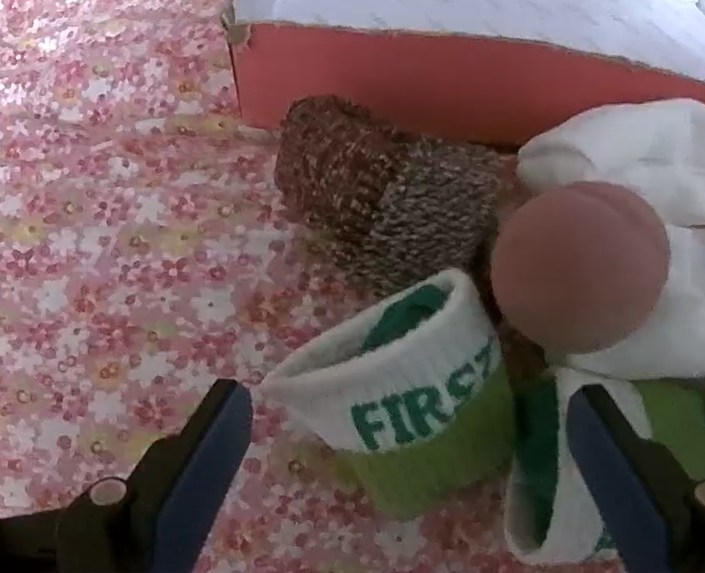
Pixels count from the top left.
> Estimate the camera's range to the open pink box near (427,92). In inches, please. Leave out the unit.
6.2
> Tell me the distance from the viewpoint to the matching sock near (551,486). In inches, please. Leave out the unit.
4.5
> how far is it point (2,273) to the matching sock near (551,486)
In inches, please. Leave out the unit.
7.4
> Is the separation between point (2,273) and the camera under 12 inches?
Yep.
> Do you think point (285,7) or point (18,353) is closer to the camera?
point (18,353)
